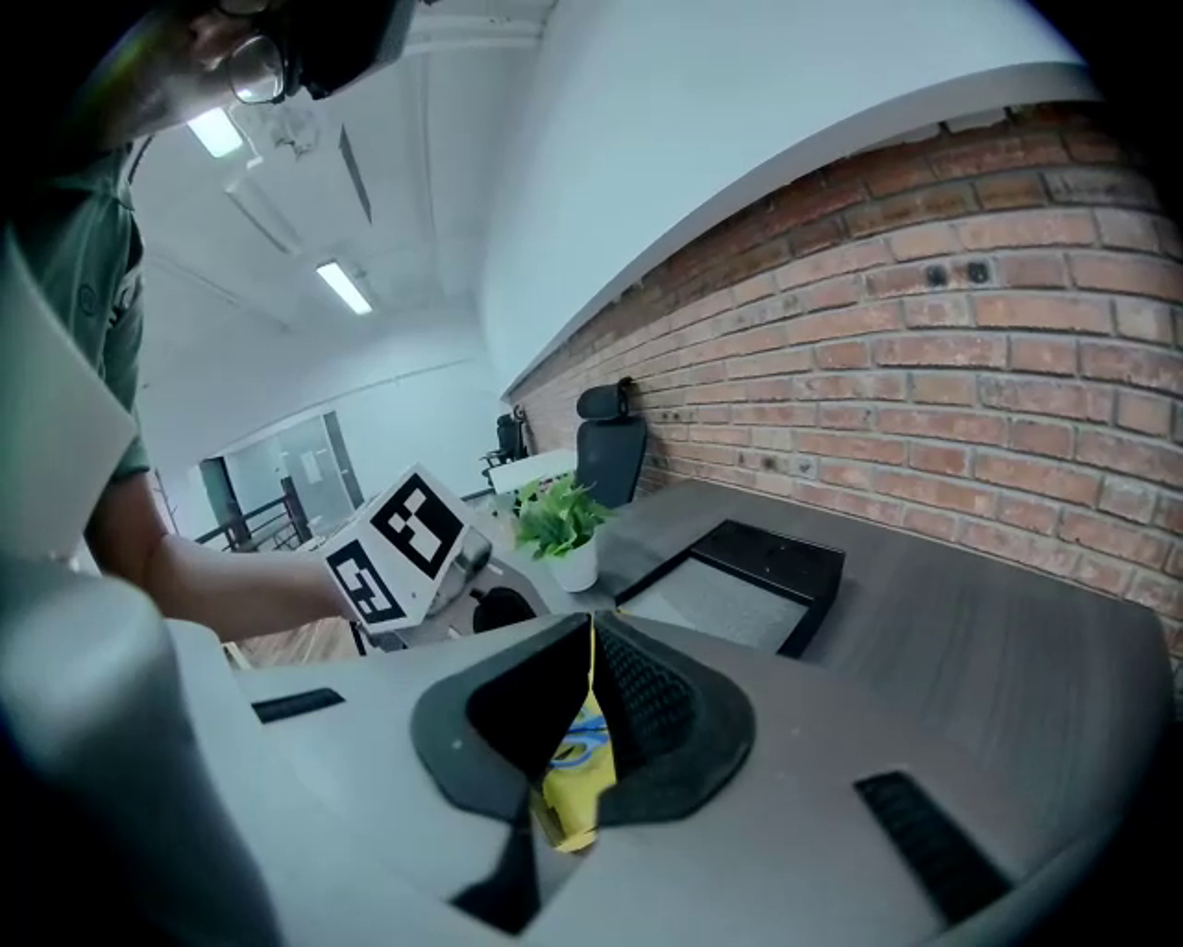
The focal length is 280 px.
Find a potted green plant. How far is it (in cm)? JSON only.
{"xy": [561, 518], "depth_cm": 47.3}
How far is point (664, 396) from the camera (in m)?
0.88
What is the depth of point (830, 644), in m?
0.24
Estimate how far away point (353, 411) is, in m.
2.94
